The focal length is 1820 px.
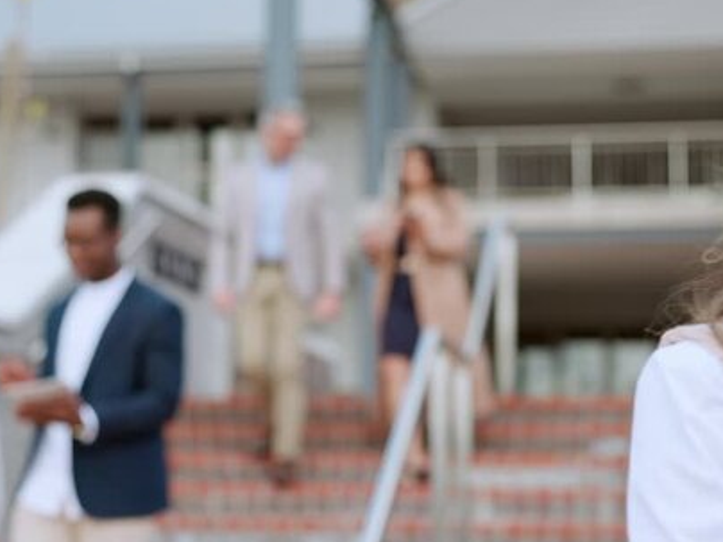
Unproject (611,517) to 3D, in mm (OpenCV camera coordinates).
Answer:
(1149, 1137, 8349)

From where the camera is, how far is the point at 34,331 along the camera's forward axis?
326 inches

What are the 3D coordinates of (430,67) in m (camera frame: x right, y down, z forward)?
(0.71, -2.10, 18.70)

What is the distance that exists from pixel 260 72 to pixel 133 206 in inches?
406

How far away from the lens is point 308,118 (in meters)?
21.8

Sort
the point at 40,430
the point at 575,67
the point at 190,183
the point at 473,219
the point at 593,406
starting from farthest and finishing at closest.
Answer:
the point at 190,183 > the point at 575,67 > the point at 473,219 > the point at 593,406 > the point at 40,430

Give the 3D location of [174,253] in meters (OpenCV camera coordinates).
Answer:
(-1.24, -0.12, 12.06)

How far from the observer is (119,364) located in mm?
4858

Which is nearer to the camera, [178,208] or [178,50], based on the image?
[178,208]

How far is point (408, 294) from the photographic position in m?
8.70

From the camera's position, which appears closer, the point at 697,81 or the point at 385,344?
the point at 385,344

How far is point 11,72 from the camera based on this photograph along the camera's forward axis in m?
20.5

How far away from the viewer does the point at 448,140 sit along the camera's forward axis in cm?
1905

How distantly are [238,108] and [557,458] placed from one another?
47.6 feet

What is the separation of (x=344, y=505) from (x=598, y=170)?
12639 millimetres

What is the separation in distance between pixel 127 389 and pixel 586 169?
1592 cm

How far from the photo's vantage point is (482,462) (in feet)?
29.3

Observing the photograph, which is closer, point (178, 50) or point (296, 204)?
point (296, 204)

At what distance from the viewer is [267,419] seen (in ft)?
29.8

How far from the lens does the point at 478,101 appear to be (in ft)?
69.3

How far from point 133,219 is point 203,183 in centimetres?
1231

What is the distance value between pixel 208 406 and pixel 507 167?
1093 cm

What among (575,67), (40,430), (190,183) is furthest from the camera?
(190,183)
